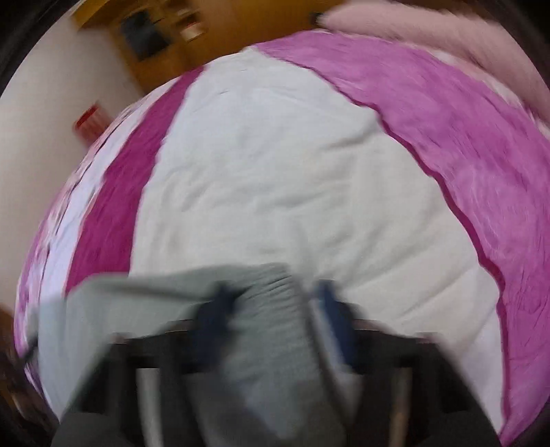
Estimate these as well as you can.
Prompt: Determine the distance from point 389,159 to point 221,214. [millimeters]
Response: 141 mm

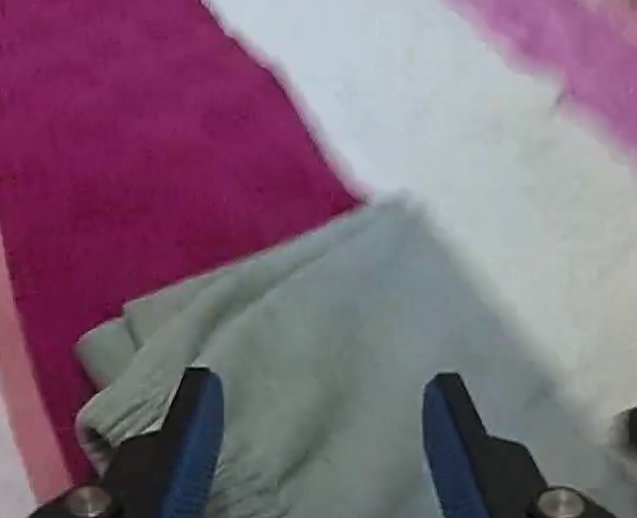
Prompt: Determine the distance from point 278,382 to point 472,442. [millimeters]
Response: 109 mm

